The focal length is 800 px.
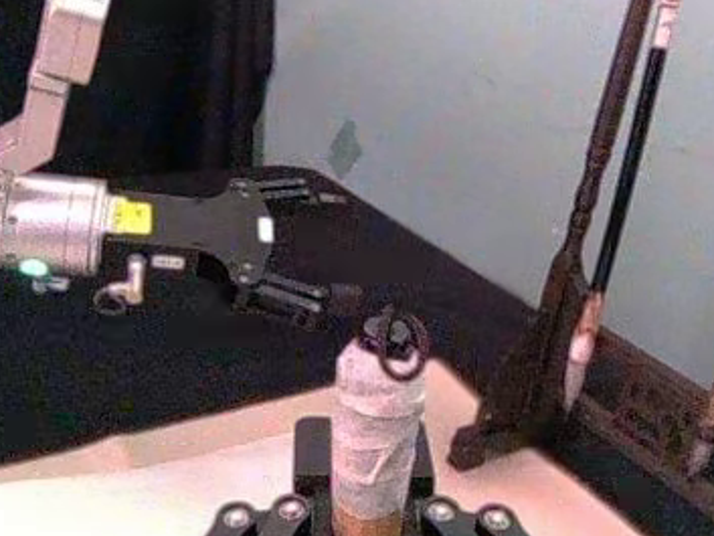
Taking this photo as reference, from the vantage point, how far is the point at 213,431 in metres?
0.519

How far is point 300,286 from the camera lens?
457mm

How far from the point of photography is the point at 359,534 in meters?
0.137

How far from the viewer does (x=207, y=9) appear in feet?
3.447

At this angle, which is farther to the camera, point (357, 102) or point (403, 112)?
point (357, 102)

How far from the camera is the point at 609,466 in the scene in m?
0.535

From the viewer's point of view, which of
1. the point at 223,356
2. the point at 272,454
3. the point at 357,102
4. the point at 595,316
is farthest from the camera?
the point at 357,102

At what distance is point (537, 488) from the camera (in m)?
0.506

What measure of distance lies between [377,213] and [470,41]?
0.236m

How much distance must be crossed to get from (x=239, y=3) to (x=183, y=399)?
67.2cm

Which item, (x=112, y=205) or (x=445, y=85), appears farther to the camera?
(x=445, y=85)

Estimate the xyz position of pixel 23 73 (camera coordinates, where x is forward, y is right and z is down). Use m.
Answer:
(0.962, -0.419, -0.243)

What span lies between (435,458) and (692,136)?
11.65 inches

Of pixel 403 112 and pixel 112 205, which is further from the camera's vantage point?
pixel 403 112

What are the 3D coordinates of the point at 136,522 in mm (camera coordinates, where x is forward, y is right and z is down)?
(419, -114, 130)

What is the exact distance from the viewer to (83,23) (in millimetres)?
339

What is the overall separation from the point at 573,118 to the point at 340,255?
0.851 ft

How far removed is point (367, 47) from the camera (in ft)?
2.958

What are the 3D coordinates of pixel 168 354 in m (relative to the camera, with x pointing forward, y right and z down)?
(0.595, -0.140, 0.064)

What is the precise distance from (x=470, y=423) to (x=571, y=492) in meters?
0.081

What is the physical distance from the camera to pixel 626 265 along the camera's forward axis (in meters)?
0.651

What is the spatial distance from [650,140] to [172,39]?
683 mm

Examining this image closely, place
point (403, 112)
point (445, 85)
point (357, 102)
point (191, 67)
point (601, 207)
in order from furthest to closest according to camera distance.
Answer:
1. point (191, 67)
2. point (357, 102)
3. point (403, 112)
4. point (445, 85)
5. point (601, 207)
